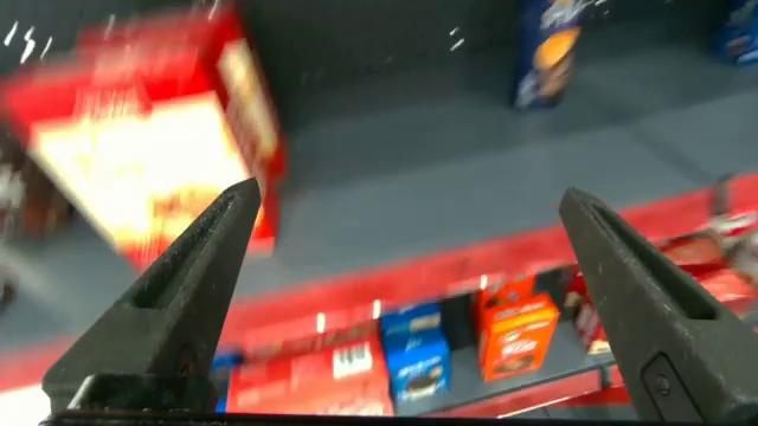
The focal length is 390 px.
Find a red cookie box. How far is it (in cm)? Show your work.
Pixel: (329, 380)
Edge pixels: (232, 375), (386, 375)
Apparent size = 386 - 232 = 154 px
Real size ≈ 23.5 cm
Depth = focal length · real size / apparent size = 390 · 23.5 / 154 = 59.5 cm
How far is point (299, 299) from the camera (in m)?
0.360
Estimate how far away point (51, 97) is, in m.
0.289
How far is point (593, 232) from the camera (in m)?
0.105
